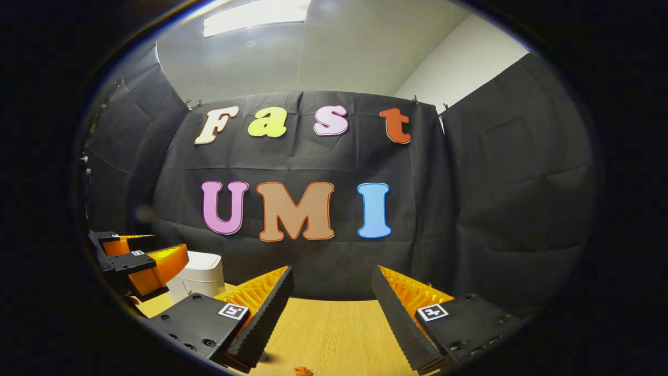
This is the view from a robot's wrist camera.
- Judge whether point (274,251) lies more than 30 cm away from the camera.
= Yes.
- Point (274,251) to point (346,286), how far? [cm] Number only.
= 36.8
- How far is point (250,297) from me, looking through this camera? [cm] Number only.
= 8.3
- Can you tell how far point (308,221) is from the camera? [cm] Number only.
= 74.5
- How far would I have to move to get from point (308,221) to point (431,278) in a straight line? [cm] Number only.
= 67.6
- What's the camera depth reading for point (346,286)? [cm] Number only.
= 67.5
- Could you estimate how far point (181,243) is from the camera? [cm] Number only.
= 65.5
- what is distance of point (250,166) to the camera
[cm] Number only.
= 82.1
